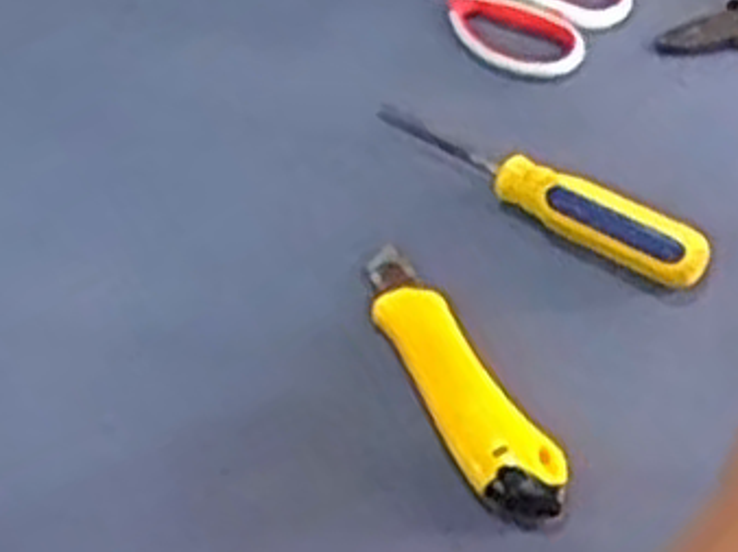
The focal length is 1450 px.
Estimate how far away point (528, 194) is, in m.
0.723
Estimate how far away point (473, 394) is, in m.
0.655
